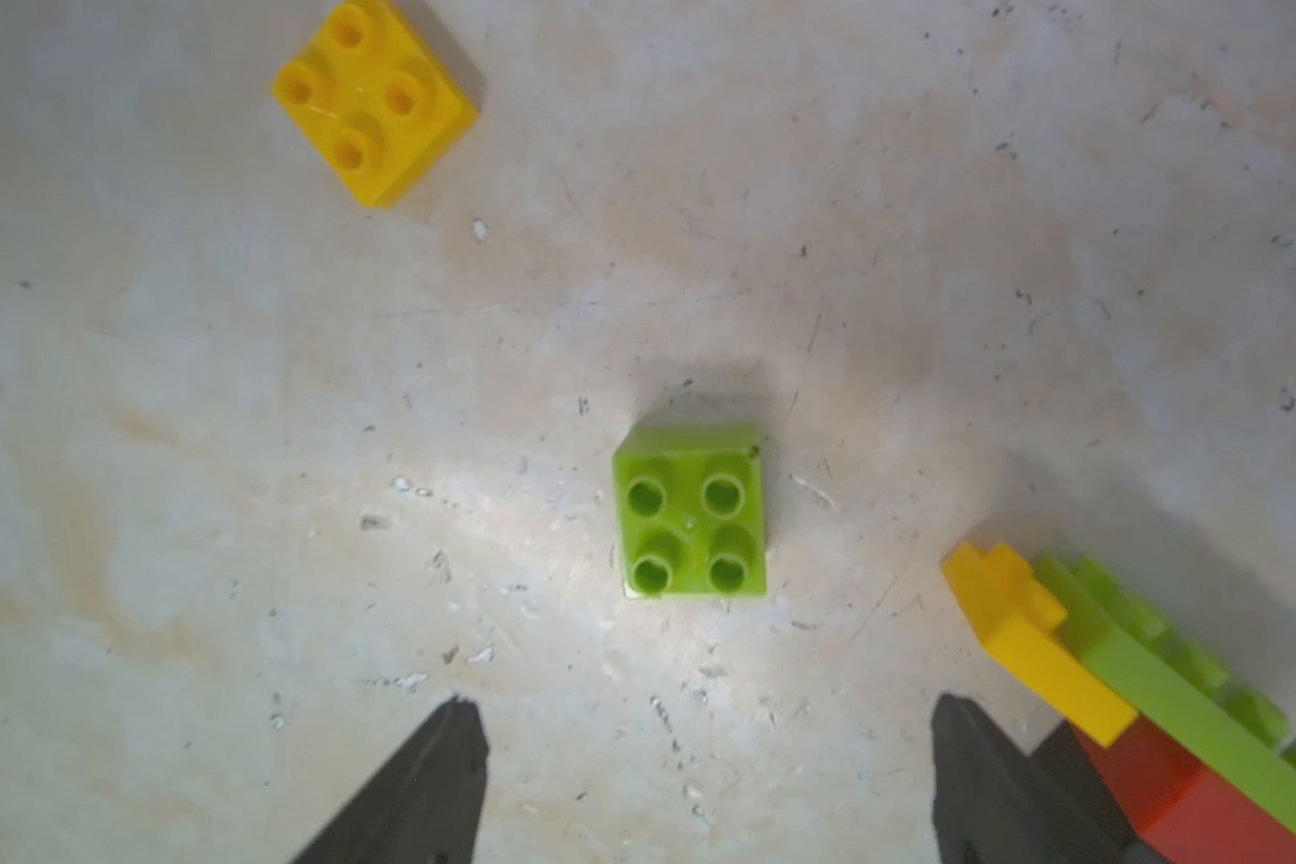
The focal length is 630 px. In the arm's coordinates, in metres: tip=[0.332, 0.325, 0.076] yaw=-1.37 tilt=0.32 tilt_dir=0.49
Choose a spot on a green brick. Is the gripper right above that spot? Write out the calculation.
Green brick: pixel (682, 471)
Going straight down, the gripper lands at: (733, 577)
Offset right in the image ≈ -0.012 m
Offset up in the image ≈ 0.020 m
Image right, in the arm's axes = (cos(yaw), sin(yaw)) = (cos(-1.37), sin(-1.37)) = (0.199, -0.980)
Image up, in the arm's axes = (-sin(yaw), cos(yaw)) = (0.980, 0.199)
Move = offset right × image right + offset up × image up = -0.012 × (0.199, -0.980) + 0.020 × (0.980, 0.199) = (0.017, 0.016) m
Goal = tip + move = (0.332, 0.325) + (0.017, 0.016) = (0.349, 0.341) m
Length of the move = √(0.017² + 0.016²) = 0.023 m
Lined up (within 0.02 m)? 0.023 ≥ 0.02, so no
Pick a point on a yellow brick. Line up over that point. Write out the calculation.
Yellow brick: pixel (364, 89)
Going straight down, the gripper lands at: (733, 577)
Offset right in the image ≈ -0.082 m
Offset up in the image ≈ 0.095 m
Image right, in the arm's axes = (cos(yaw), sin(yaw)) = (cos(-1.37), sin(-1.37)) = (0.199, -0.980)
Image up, in the arm's axes = (-sin(yaw), cos(yaw)) = (0.980, 0.199)
Move = offset right × image right + offset up × image up = -0.082 × (0.199, -0.980) + 0.095 × (0.980, 0.199) = (0.077, 0.099) m
Goal = tip + move = (0.332, 0.325) + (0.077, 0.099) = (0.409, 0.424) m
Length of the move = √(0.077² + 0.099²) = 0.125 m
Lined up already (within 0.02 m)? 0.125 ≥ 0.02, so no
